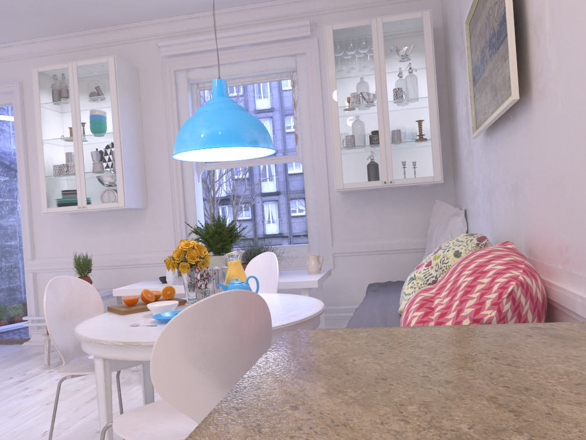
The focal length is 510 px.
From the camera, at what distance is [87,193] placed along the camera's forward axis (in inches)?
175

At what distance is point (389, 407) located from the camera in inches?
19.9

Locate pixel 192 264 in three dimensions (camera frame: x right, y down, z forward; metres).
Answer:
(-0.52, 0.23, 2.66)

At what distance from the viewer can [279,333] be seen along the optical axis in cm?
201

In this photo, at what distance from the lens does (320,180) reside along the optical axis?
4438 mm

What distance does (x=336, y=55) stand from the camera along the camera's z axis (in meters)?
4.01

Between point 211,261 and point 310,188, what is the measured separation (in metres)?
1.10

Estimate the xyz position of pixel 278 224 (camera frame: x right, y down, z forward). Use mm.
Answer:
(-229, 72, 7953)

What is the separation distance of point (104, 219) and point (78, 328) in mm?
2812

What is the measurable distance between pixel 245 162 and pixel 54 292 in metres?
2.57

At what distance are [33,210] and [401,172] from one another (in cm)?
354

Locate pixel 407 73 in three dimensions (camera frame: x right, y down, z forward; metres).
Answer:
(0.87, -1.12, 3.90)

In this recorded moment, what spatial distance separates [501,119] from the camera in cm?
229

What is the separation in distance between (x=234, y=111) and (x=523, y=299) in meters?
1.67

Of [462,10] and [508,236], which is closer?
[508,236]

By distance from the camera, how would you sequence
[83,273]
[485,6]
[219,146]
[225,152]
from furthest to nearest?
[83,273]
[225,152]
[219,146]
[485,6]

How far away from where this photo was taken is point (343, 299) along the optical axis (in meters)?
4.42

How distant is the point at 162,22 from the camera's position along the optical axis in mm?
4657

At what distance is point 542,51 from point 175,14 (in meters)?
3.70

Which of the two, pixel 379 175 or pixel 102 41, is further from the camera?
pixel 102 41

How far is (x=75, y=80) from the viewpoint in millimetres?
4453

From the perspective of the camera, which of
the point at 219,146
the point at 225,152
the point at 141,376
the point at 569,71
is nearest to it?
the point at 569,71

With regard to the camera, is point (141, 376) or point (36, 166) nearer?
point (141, 376)
